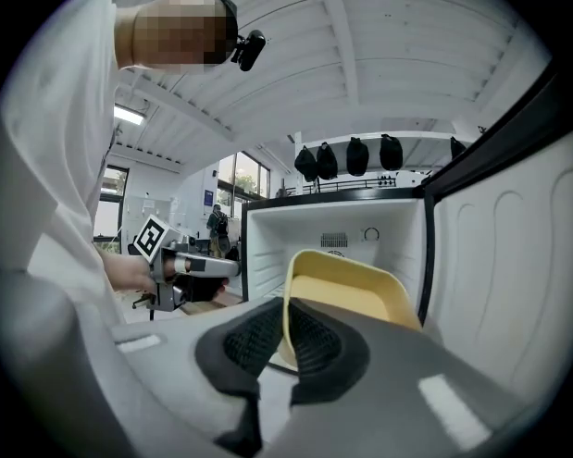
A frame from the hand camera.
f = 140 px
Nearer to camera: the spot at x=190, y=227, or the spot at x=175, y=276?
the spot at x=175, y=276
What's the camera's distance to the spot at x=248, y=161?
5.68 meters
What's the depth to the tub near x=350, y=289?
0.16 meters
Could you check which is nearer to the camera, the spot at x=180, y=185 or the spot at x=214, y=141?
the spot at x=214, y=141
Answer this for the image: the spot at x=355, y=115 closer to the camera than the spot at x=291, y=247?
nope
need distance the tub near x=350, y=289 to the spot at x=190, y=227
4.11 meters
